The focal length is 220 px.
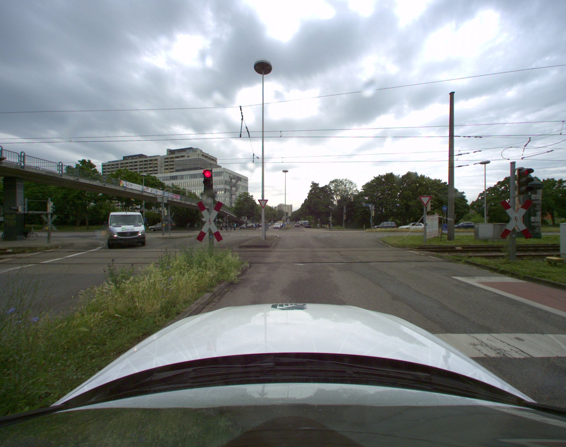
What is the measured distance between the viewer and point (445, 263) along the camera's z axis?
7.81 meters

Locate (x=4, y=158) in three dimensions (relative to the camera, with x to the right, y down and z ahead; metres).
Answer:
(-18.99, -4.39, 14.98)

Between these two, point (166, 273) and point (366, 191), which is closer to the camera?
point (166, 273)

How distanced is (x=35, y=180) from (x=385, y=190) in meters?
56.7

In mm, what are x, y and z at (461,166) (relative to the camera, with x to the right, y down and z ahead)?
(12795, -4029, 15198)

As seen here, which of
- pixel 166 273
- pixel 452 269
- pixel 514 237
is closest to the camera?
pixel 166 273

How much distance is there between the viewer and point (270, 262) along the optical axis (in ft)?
27.0

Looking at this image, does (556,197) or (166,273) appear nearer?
(166,273)

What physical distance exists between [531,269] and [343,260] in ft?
17.4

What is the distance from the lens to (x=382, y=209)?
5449 cm

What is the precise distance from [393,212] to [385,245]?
46.2m

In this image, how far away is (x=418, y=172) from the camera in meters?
52.3

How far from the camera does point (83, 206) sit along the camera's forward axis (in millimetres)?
49419

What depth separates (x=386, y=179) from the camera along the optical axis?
5404cm

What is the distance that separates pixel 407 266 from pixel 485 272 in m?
2.03

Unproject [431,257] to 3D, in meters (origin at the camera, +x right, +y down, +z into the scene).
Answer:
(6.40, 1.44, 9.14)

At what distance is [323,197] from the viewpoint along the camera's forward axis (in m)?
68.1

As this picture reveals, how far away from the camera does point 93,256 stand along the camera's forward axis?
34.0ft

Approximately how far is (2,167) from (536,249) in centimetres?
3559

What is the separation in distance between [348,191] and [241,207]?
105 ft

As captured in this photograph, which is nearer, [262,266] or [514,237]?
[262,266]

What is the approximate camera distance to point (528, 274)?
564 centimetres

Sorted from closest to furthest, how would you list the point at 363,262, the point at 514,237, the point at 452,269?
1. the point at 452,269
2. the point at 363,262
3. the point at 514,237
